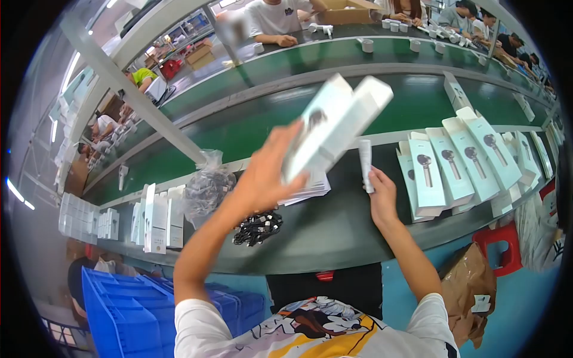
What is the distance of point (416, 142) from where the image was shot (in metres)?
0.330

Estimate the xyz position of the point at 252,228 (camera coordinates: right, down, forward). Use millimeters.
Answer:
(-98, 110, 455)

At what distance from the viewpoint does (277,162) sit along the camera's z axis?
0.252 m

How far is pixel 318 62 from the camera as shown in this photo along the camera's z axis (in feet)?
3.892

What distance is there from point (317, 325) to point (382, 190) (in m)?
0.307

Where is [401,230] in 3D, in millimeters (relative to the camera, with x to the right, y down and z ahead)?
(223, 91, 314)

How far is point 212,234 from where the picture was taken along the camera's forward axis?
0.859ft

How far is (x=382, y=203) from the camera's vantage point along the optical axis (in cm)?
33.8

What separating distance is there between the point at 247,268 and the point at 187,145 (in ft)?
1.183

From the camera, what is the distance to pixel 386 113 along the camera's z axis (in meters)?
0.548

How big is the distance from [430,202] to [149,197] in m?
0.767

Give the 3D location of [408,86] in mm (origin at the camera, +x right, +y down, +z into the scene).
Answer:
(467, -396, 538)

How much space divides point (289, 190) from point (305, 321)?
0.266m

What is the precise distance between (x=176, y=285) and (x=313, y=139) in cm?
35.4

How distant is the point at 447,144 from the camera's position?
0.985ft

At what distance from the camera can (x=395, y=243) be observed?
0.320 m

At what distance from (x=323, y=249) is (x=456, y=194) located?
1.099 ft

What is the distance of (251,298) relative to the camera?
1.087 metres
